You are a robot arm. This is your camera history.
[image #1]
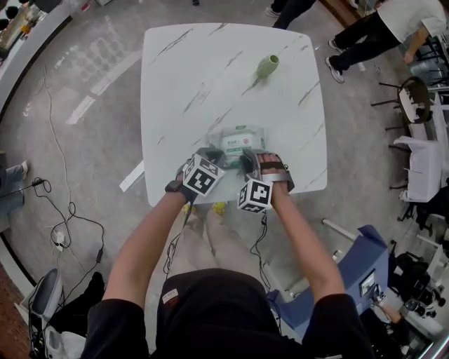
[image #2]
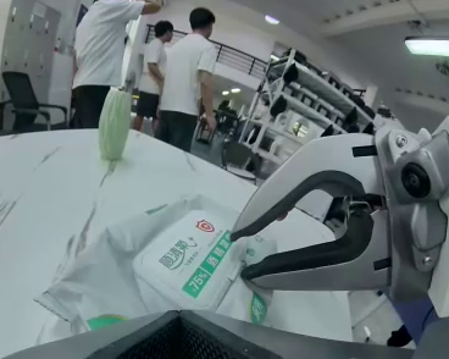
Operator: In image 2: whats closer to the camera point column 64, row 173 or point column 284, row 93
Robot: point column 64, row 173
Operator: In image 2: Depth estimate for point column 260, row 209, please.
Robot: ~125 millimeters
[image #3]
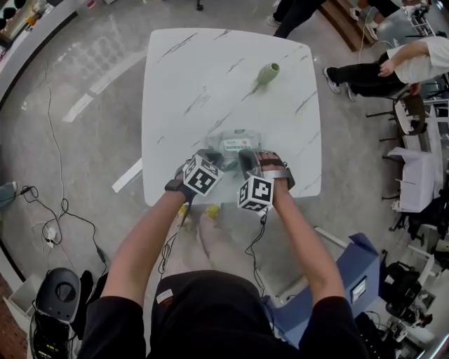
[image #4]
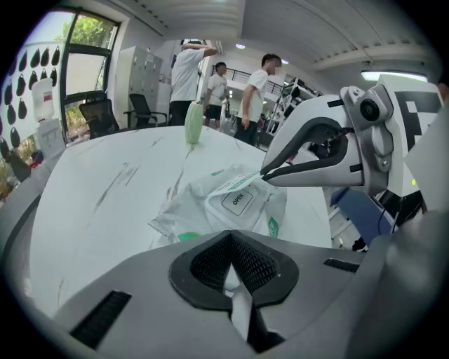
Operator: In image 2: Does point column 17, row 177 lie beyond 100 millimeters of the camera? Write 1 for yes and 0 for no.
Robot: 1
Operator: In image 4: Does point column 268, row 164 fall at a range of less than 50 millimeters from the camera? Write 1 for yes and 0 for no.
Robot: 0
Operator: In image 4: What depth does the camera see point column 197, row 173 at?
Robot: ~223 millimeters
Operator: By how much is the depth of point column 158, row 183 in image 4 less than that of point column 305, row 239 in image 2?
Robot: 184 millimeters
